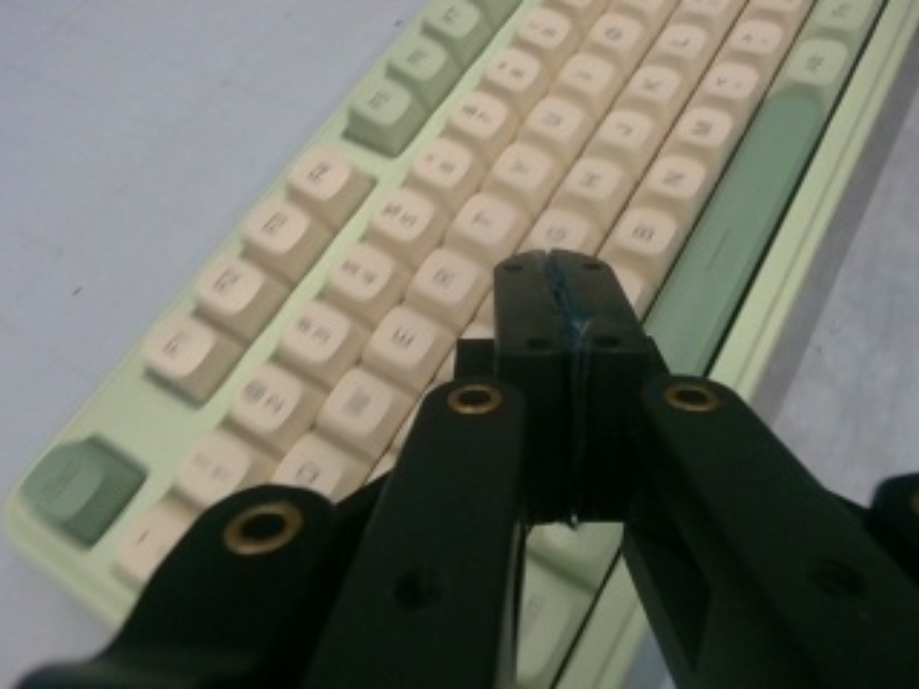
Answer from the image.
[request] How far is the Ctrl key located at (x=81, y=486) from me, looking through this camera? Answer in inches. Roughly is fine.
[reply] roughly 5 in
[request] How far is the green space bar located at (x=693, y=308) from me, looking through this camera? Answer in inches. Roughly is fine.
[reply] roughly 6 in
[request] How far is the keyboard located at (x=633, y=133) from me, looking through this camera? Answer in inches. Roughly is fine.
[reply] roughly 7 in
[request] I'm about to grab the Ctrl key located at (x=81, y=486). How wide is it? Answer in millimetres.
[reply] roughly 20 mm
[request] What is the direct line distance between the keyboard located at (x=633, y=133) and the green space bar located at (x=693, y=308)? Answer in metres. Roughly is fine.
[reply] roughly 0.05 m
